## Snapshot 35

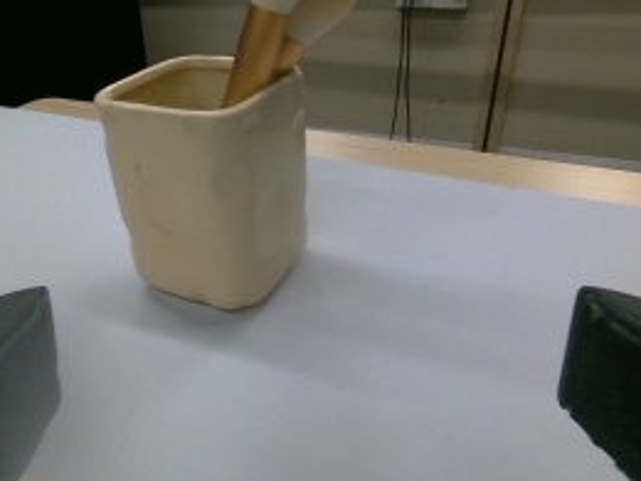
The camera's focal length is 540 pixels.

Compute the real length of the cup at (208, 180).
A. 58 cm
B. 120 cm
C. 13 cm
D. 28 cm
C.
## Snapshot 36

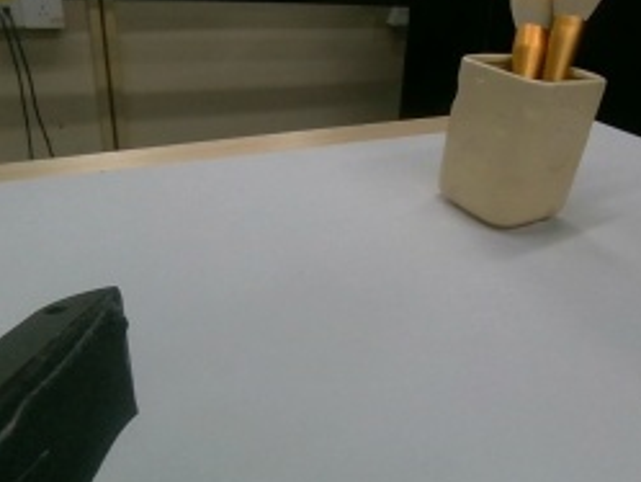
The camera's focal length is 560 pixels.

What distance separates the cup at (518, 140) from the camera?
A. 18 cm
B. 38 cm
B.
